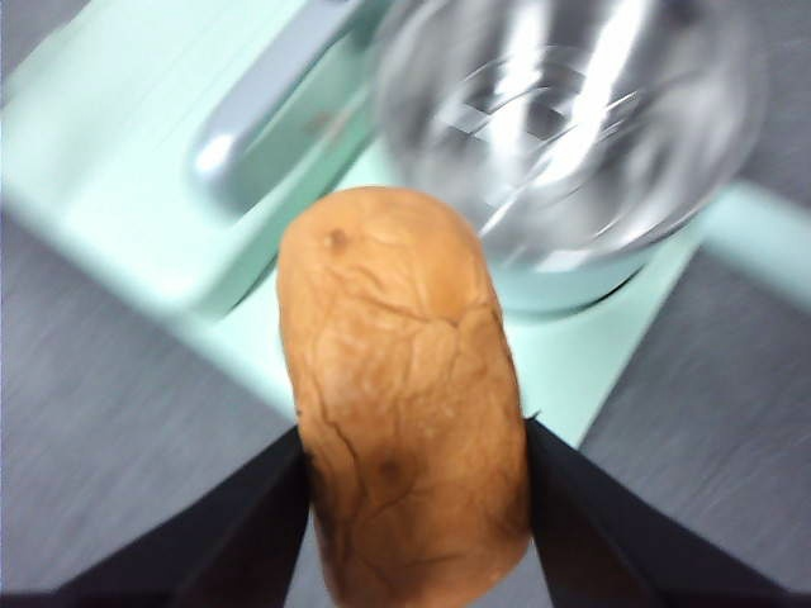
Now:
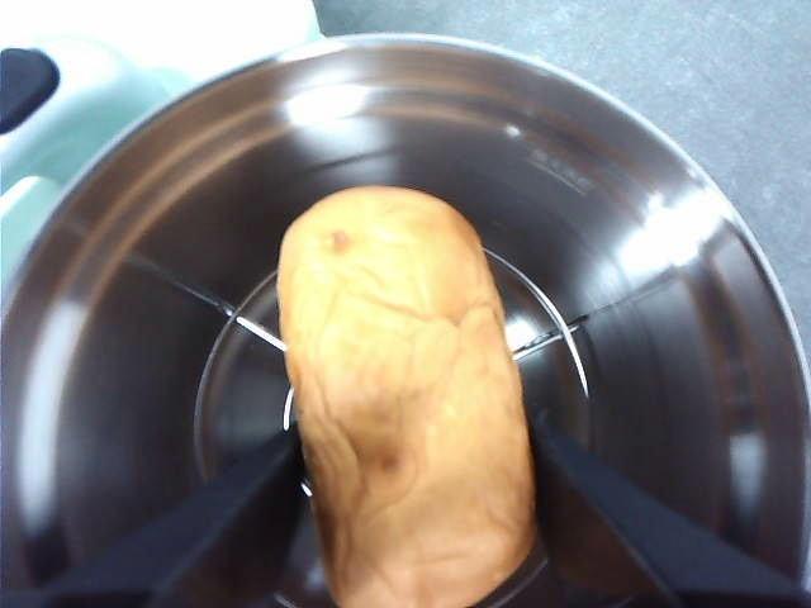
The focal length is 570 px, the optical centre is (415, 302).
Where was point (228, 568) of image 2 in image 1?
on the gripper
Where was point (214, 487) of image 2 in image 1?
on the gripper
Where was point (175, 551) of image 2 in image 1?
on the gripper
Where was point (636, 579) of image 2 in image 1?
on the gripper
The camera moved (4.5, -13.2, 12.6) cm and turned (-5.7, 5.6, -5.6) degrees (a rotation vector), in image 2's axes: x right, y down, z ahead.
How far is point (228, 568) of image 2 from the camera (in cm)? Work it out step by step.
Match in image 1: it moves with the camera, so can't triangulate
Estimated depth ≈ 8.5 cm
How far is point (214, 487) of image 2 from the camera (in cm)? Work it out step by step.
Match in image 1: it moves with the camera, so can't triangulate
Estimated depth ≈ 9.2 cm
